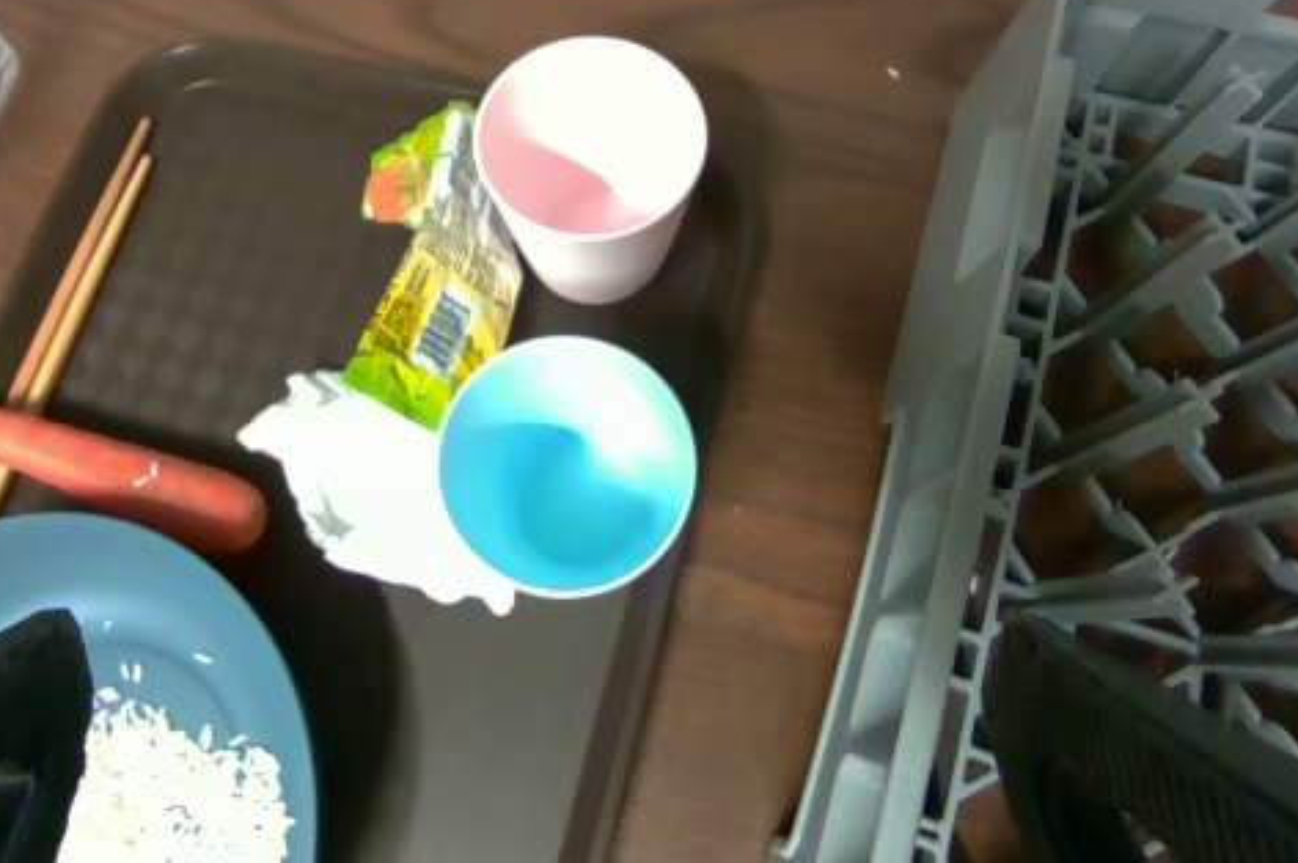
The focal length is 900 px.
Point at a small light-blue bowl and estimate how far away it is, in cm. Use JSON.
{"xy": [567, 432], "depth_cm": 31.7}
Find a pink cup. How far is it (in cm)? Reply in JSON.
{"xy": [592, 111], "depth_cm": 31.8}
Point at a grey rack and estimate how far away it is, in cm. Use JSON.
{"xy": [1178, 254], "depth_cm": 26.9}
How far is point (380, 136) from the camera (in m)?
0.398
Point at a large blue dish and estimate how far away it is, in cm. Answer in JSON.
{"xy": [72, 562], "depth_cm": 31.6}
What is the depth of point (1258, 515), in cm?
29.3
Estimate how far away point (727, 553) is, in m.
0.329
